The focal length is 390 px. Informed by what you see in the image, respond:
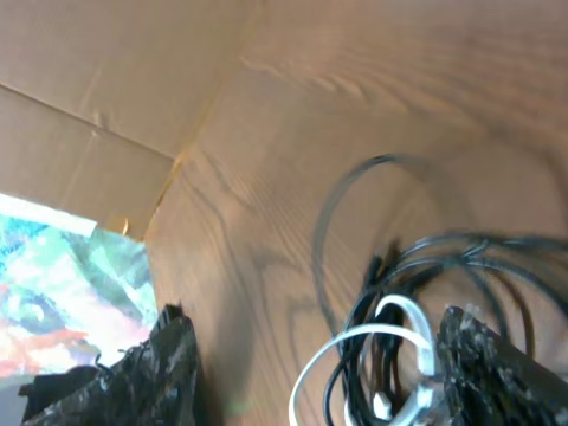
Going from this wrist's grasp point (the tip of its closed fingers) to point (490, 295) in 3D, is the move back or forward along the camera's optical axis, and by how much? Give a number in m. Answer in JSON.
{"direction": "forward", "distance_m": 0.131}

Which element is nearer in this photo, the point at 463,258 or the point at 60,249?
the point at 463,258

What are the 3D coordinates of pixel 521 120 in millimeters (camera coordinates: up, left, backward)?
(62, -160, -247)

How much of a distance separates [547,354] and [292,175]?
1.057 ft

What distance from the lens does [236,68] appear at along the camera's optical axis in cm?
79.9

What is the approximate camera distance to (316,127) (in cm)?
45.8

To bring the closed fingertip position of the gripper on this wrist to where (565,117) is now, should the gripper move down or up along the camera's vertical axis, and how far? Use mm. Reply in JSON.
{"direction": "up", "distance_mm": 93}

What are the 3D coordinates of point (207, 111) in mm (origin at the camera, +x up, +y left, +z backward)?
(221, 165, -850)

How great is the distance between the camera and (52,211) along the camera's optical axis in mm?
827

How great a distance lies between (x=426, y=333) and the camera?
0.245m

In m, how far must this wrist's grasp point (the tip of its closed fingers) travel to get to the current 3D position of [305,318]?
0.271

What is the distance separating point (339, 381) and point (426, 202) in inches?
6.12

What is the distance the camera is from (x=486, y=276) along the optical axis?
0.231 metres

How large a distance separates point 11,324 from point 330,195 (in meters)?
0.835

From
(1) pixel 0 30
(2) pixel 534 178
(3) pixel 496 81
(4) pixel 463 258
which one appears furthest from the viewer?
(1) pixel 0 30

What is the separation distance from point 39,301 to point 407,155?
89.3 cm

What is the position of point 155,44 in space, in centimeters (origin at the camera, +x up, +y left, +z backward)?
(33.3, 25.2, -77.0)

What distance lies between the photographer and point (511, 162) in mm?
242

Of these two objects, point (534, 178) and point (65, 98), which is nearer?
point (534, 178)

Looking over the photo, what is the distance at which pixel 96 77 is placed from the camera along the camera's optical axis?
75.8 centimetres

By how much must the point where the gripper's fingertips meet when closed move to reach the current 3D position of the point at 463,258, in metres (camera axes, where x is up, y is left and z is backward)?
(0.004, -0.114, -0.154)

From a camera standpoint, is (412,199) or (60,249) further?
(60,249)

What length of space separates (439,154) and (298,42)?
0.378 m

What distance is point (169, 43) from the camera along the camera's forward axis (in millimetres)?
778

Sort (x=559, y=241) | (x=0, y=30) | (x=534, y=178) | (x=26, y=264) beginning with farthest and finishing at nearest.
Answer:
(x=26, y=264) > (x=0, y=30) > (x=534, y=178) > (x=559, y=241)

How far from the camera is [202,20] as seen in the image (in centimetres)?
78.4

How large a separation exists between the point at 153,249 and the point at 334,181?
1.807 ft
